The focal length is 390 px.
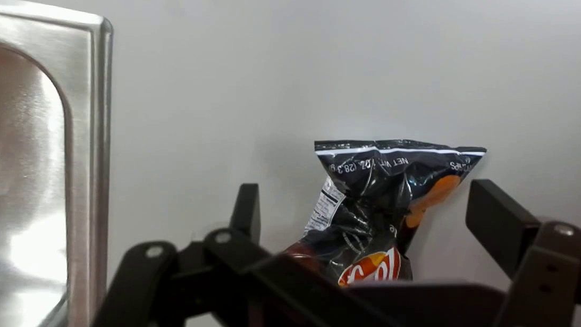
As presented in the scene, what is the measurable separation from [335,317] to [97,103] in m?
0.276

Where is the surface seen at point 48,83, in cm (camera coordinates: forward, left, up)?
(29.1, 18.3, 6.1)

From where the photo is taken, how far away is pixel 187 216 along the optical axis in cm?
33.2

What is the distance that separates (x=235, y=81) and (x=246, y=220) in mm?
180

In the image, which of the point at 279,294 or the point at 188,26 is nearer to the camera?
the point at 279,294

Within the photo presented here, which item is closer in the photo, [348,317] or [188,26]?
[348,317]

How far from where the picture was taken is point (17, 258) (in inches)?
14.14

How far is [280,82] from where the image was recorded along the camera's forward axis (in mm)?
287

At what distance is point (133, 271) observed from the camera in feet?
0.329

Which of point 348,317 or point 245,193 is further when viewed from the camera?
point 245,193

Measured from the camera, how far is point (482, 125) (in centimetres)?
29.8

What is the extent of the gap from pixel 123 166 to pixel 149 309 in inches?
9.93

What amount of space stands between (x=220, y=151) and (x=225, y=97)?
4.4 cm

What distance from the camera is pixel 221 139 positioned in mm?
304

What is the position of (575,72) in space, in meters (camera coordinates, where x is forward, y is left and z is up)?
(0.282, -0.208, 0.067)

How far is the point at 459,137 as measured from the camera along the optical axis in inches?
11.88

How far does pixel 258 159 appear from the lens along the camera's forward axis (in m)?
0.311

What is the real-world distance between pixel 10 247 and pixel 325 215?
0.287m

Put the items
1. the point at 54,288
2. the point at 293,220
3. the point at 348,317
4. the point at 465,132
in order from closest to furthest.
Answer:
the point at 348,317 < the point at 465,132 < the point at 293,220 < the point at 54,288

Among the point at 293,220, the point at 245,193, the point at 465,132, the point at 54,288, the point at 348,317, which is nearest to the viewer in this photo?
the point at 348,317

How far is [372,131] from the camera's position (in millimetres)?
301

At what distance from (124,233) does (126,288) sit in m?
0.270

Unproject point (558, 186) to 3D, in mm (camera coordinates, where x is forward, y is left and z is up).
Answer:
(318, -219, -19)
